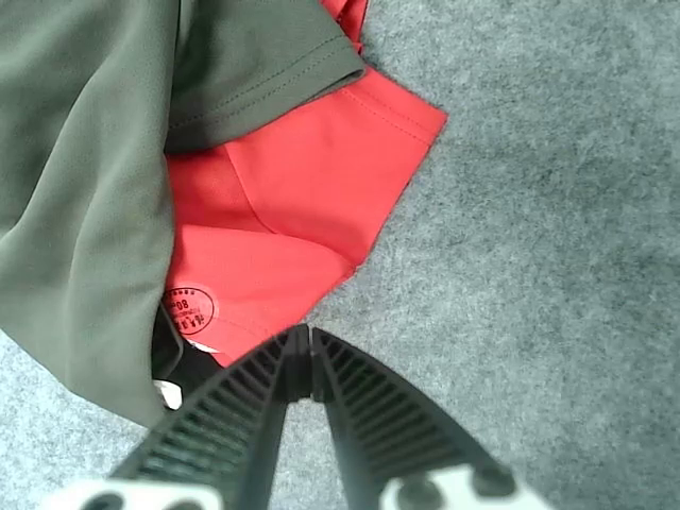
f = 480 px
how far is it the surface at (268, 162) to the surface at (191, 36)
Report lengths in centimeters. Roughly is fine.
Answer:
6
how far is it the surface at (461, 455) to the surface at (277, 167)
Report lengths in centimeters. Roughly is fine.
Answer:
18
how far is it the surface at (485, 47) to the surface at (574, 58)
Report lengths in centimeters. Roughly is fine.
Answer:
4
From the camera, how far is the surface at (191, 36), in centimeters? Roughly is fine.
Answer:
20
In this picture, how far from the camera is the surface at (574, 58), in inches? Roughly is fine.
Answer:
9
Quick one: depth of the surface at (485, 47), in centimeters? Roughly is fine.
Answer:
24
